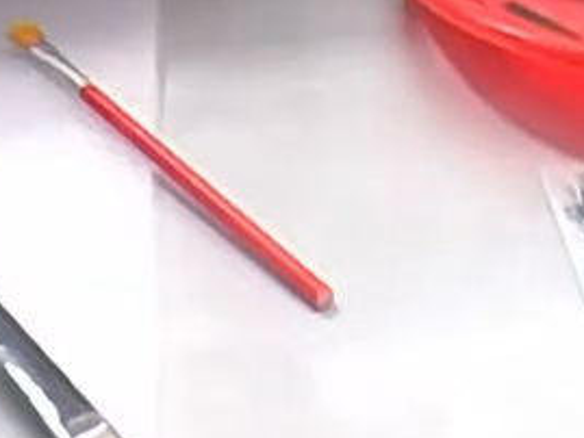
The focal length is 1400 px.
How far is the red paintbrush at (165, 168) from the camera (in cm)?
42.2
